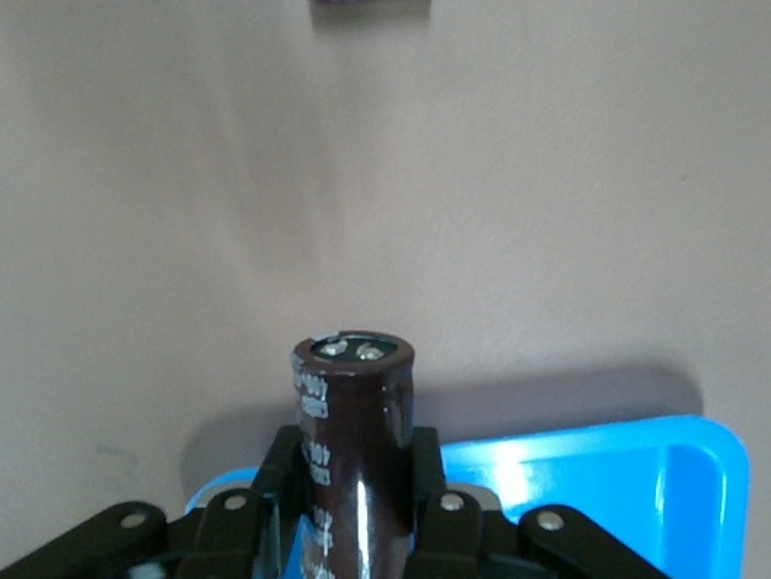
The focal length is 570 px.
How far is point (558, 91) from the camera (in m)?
0.237
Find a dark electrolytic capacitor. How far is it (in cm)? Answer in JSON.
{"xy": [353, 381], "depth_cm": 12.4}
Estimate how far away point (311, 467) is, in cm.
13.3
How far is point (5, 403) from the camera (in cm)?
26.3
